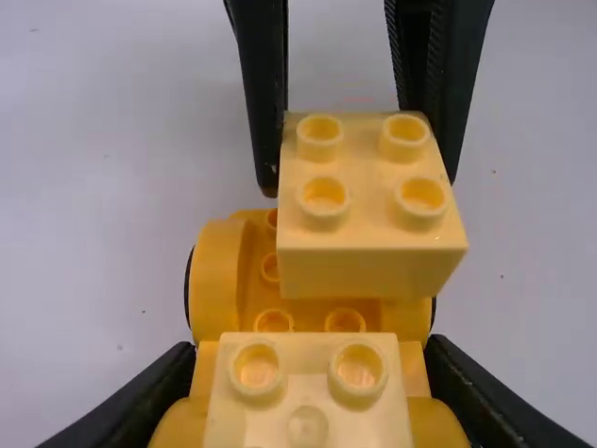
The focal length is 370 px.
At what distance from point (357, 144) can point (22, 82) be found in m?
0.218

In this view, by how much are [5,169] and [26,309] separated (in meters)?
0.077

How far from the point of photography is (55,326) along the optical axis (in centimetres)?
11.2

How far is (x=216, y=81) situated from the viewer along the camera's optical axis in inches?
7.81

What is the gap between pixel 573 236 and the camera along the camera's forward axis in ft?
0.412

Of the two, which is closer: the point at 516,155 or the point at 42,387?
the point at 42,387

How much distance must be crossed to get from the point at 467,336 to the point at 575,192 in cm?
8.1

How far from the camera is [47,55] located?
224mm

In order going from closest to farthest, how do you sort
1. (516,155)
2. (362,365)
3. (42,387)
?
1. (362,365)
2. (42,387)
3. (516,155)

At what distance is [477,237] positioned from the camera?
12.7 cm

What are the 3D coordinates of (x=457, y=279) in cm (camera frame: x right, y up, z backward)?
(5.1, -1.8, -11.7)

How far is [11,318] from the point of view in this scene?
4.52 inches

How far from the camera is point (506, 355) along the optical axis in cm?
10.1

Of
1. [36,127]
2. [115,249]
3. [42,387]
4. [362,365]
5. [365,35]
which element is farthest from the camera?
[365,35]

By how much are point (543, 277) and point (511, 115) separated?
8.9cm

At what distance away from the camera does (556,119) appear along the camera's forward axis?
0.167 meters

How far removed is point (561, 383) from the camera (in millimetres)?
96

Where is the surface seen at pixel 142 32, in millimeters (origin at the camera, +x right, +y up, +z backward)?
(-102, 124, -241)

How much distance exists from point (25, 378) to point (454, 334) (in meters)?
0.122

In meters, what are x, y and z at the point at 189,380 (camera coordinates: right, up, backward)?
(-0.023, -0.032, -0.076)

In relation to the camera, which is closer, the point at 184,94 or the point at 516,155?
the point at 516,155

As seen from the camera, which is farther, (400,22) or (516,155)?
(516,155)
